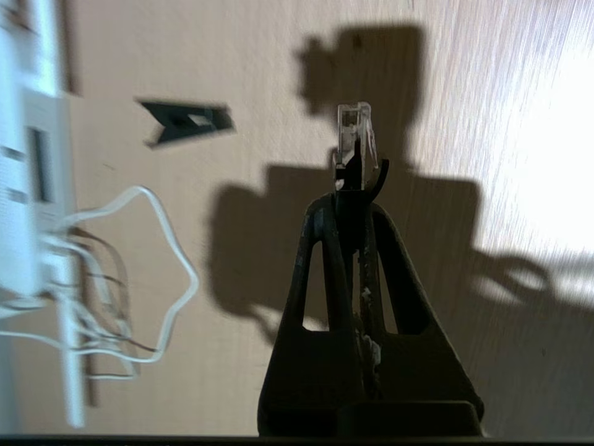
Query: The surface at (13,423) — depth? In mm, please.
Result: 459 mm
Query: How far does the surface at (523,85) lie from the point of view of this shot? In mm, please.
Result: 183 mm
Query: The surface at (90,207) or the surface at (367,39), which one's closer?
Result: The surface at (367,39)
Query: checking depth order, the surface at (12,169) or the surface at (463,106) nearer the camera?
Result: The surface at (463,106)
